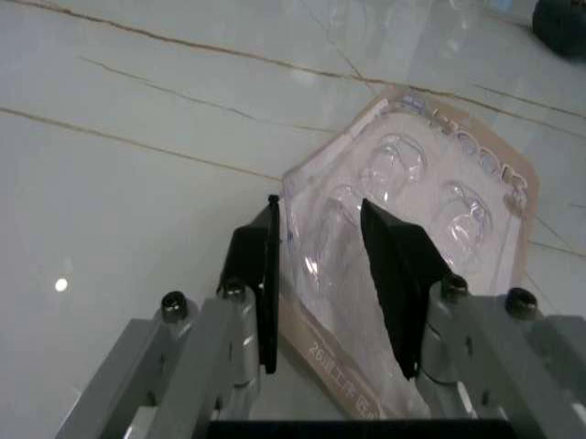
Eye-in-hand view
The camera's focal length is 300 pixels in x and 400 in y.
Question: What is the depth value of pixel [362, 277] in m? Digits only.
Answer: 0.133

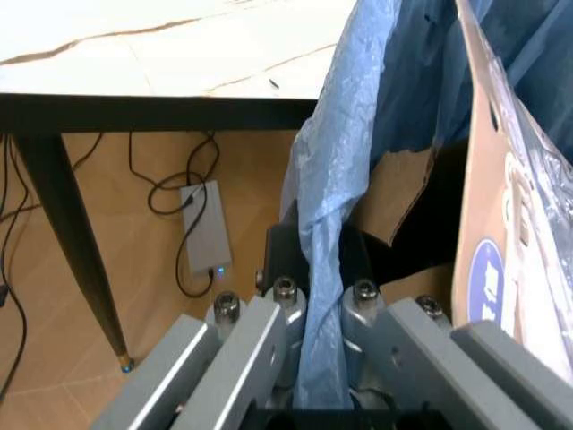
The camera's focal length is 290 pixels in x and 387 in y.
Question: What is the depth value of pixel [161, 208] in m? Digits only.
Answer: 1.022

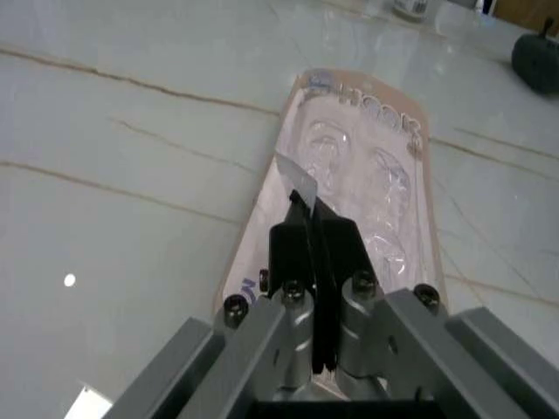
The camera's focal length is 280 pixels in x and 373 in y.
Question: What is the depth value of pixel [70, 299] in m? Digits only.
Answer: 0.134

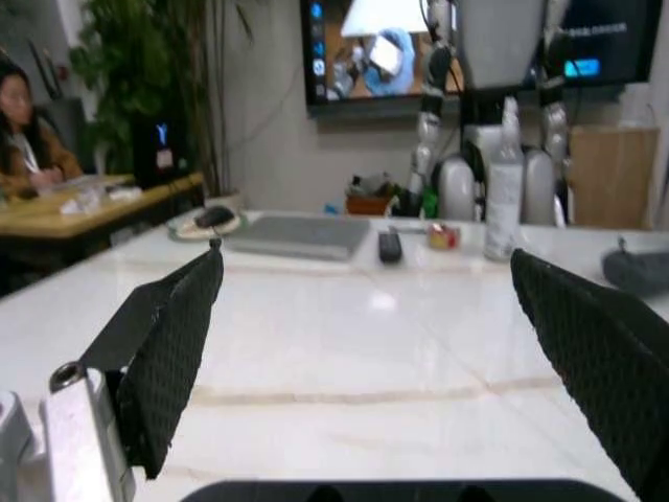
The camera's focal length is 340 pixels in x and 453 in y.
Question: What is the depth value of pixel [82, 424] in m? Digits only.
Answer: 0.060

